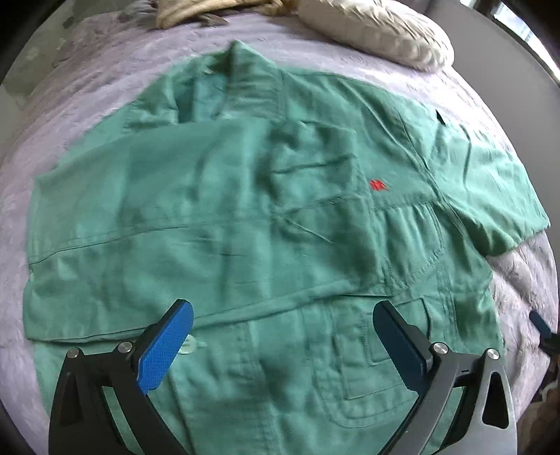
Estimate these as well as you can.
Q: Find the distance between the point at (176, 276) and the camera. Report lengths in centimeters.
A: Roughly 11.5 cm.
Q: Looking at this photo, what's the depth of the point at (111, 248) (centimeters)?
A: The depth is 11.8 cm.
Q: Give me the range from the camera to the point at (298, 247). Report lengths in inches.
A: 4.9 in, roughly.
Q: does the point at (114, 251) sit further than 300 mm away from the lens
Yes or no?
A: no
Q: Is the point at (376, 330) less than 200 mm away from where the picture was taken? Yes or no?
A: yes
